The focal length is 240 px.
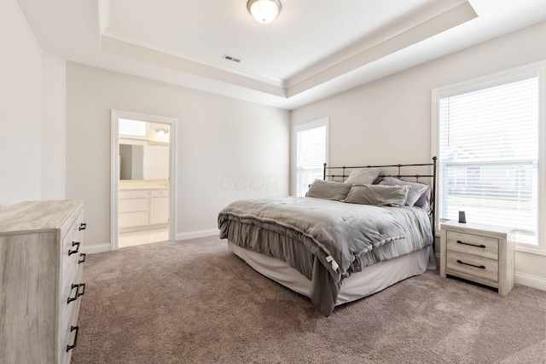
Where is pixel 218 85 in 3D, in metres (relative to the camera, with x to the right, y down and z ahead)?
(-0.93, -1.65, 4.10)

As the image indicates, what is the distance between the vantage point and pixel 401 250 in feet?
7.61

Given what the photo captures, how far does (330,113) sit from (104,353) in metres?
4.49

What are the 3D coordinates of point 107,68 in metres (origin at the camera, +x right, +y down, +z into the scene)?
(-2.40, -1.65, 3.47)

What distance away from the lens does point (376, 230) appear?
82.4 inches

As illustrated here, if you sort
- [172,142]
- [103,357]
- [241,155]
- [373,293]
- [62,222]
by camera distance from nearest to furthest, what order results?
[62,222]
[103,357]
[373,293]
[172,142]
[241,155]

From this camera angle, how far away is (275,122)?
5.36m

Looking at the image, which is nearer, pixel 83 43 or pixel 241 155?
pixel 83 43

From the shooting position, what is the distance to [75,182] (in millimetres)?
3322

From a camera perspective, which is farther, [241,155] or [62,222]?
[241,155]

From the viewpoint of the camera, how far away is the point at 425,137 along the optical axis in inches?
127

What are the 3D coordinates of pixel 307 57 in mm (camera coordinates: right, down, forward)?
(530, -1912, 3676)

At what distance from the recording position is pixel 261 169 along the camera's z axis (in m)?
5.16

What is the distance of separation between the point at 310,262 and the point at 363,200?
1.44 meters

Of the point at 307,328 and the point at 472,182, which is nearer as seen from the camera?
the point at 307,328

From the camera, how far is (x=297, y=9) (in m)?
2.62

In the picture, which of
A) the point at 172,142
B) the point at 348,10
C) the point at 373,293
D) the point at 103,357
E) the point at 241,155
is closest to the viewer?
the point at 103,357

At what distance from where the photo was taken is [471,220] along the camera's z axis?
279 cm

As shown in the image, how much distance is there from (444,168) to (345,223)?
1.98m

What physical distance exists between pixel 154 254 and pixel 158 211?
6.58ft

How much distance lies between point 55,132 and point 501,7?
5.07 meters

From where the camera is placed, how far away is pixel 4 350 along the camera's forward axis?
83 cm

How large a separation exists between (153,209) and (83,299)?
3167mm
